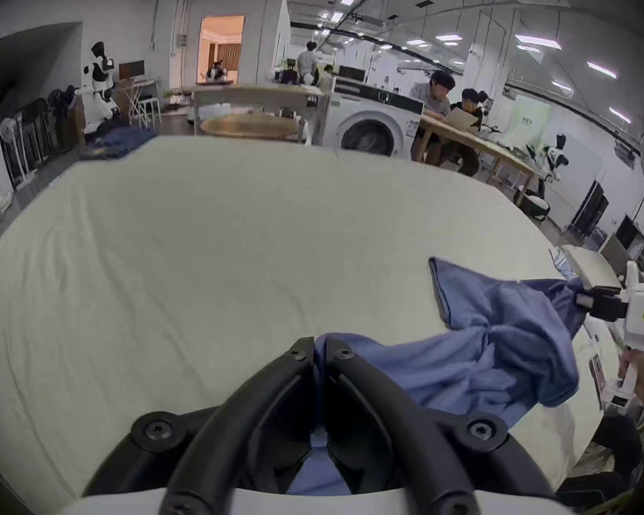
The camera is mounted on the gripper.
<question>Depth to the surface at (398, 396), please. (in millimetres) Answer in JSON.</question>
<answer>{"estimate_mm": 74}</answer>
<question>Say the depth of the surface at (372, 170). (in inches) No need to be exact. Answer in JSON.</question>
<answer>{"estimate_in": 27}</answer>
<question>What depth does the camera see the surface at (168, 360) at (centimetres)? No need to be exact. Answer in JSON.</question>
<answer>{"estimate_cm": 19}</answer>
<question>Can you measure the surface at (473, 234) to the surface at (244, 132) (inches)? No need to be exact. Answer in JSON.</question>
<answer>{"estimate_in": 53}</answer>
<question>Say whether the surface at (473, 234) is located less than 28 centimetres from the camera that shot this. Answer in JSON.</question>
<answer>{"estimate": false}</answer>
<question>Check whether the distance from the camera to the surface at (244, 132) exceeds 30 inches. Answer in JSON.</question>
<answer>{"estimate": true}</answer>
